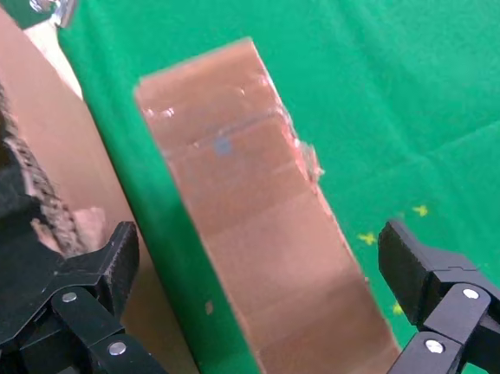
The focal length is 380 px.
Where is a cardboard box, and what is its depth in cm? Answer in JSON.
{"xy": [244, 169], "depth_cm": 14.5}
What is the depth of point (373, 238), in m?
0.386
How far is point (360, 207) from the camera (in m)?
0.388
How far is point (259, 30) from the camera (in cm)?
39.4
